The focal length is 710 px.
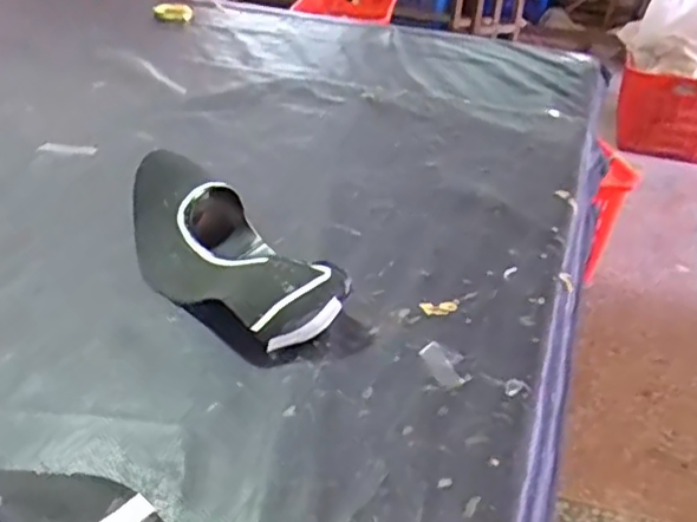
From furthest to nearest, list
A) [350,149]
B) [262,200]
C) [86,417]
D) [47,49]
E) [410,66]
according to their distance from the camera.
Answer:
[410,66], [47,49], [350,149], [262,200], [86,417]

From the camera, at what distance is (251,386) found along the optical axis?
485 mm

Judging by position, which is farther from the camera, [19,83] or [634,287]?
[634,287]

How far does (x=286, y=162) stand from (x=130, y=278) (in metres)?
0.241

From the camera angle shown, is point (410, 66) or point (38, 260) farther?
point (410, 66)

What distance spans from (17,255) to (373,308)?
0.304 meters

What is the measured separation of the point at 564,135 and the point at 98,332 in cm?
57.7

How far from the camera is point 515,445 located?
447 mm

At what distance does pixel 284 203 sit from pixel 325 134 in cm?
16.3

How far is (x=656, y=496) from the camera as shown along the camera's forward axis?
1.435m

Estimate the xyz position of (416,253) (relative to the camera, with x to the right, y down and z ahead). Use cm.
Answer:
(5.8, -0.7, 61.2)

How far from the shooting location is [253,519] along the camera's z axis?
0.394m

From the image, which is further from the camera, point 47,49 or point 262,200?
point 47,49

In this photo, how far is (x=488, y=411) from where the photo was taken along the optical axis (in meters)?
0.470

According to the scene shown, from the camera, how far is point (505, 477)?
1.390 ft

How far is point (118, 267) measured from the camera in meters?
0.592

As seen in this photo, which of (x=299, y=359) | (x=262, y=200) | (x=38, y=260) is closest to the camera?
(x=299, y=359)

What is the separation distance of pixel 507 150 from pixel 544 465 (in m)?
0.426

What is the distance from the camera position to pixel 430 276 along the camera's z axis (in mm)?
600

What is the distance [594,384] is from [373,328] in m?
1.315

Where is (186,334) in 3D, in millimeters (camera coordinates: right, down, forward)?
(-121, 55, 531)

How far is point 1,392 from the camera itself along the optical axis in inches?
18.87

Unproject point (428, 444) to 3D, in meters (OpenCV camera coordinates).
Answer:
(0.050, 0.114, 0.445)
